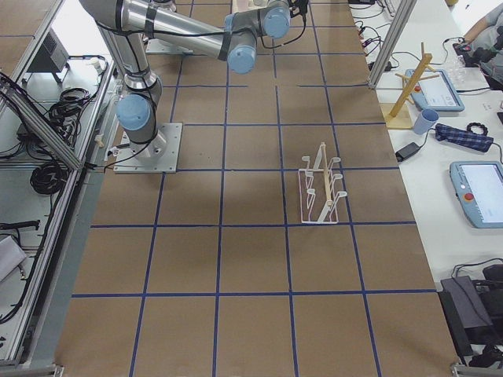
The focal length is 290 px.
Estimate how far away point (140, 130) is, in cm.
106.4
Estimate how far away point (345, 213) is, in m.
1.082
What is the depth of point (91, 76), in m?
2.423
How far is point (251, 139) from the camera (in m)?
1.257
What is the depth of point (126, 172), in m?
1.173
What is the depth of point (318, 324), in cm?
89.6
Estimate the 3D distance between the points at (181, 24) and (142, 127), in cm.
43.0
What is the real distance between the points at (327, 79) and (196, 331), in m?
1.238
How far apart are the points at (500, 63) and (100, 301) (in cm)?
243.4
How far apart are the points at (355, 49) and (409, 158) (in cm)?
68.2
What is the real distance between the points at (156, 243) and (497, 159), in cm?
147.8
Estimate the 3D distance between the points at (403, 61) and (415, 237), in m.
1.085
